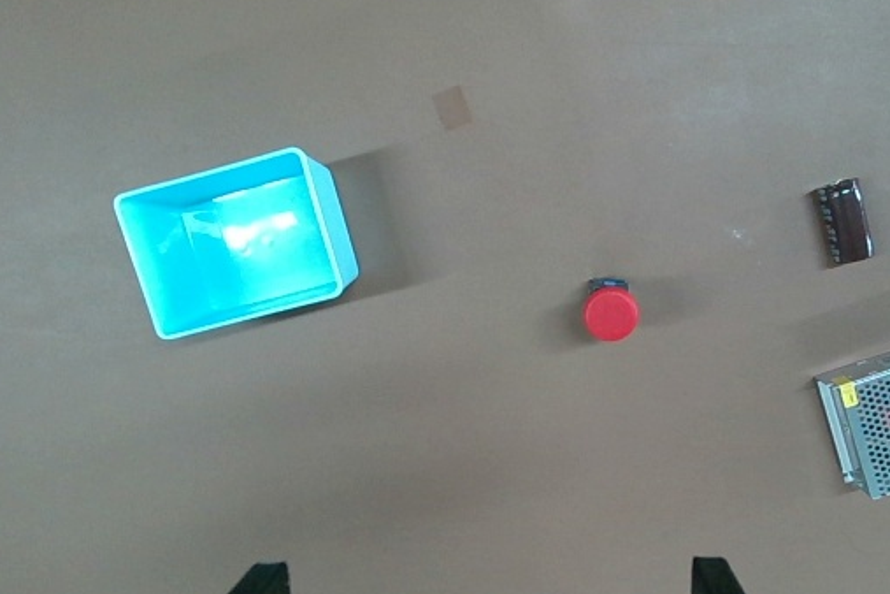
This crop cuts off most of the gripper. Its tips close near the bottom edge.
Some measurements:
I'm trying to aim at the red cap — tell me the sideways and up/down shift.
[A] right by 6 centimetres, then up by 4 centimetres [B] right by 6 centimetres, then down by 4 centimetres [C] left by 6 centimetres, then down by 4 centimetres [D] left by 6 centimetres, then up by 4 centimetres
[A] right by 6 centimetres, then up by 4 centimetres
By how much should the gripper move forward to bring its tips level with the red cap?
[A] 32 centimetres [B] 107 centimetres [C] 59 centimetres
[A] 32 centimetres
